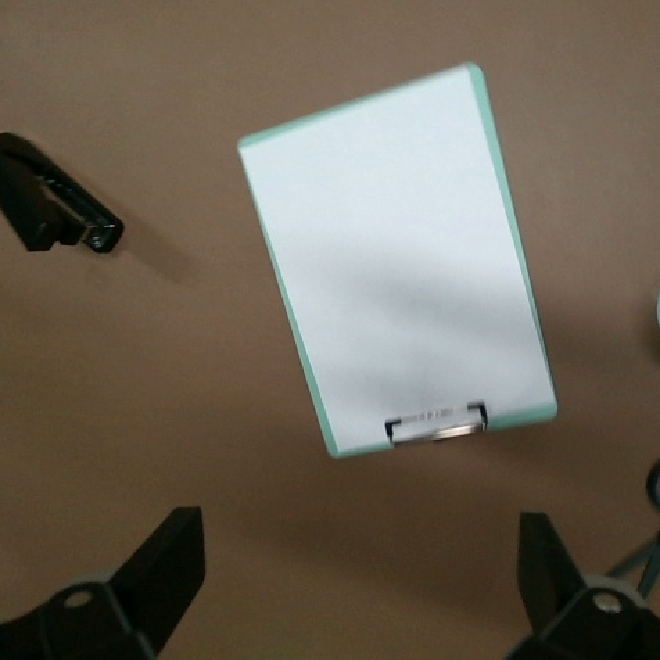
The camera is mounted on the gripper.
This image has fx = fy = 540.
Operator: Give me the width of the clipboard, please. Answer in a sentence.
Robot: My estimate is 8.8 inches.
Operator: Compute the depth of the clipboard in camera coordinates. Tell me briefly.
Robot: Approximately 18.5 inches.
